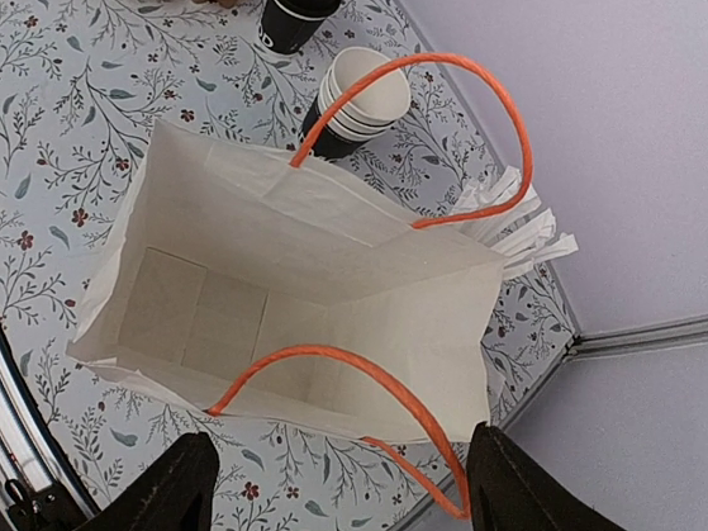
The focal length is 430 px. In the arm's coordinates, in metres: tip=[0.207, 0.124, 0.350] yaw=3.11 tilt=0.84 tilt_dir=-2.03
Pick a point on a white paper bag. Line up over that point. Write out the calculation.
White paper bag: at (240, 255)
Spot straight below the gripper: (191, 384)
Gap right in the image ≈ 0.029 m
Gap up in the image ≈ 0.114 m
Image right, in the arm's axes = (cos(yaw), sin(yaw)) = (cos(3.11), sin(3.11)) = (-1.000, 0.032)
Image up, in the arm's axes = (-sin(yaw), cos(yaw)) = (-0.032, -1.000)
Move = gap right × image right + gap up × image up = 0.029 × (-1.000, 0.032) + 0.114 × (-0.032, -1.000) = (-0.033, -0.113) m
Target = tip + move = (0.207, 0.124) + (-0.033, -0.113) = (0.174, 0.011) m
Length of the move = √((-0.033)² + (-0.113)²) = 0.118 m
Lined up already (within 0.02 m)? 0.118 ≥ 0.02, so no
